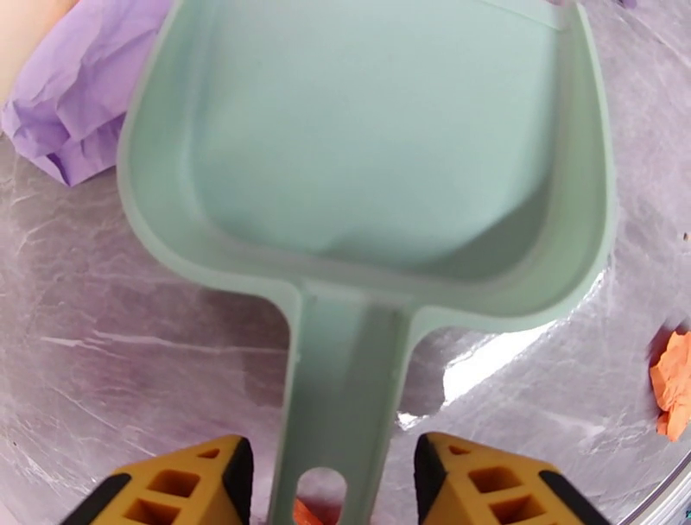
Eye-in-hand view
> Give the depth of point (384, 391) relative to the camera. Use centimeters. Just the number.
7.4
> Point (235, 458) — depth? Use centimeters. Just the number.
7.6
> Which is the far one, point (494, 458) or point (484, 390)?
point (484, 390)
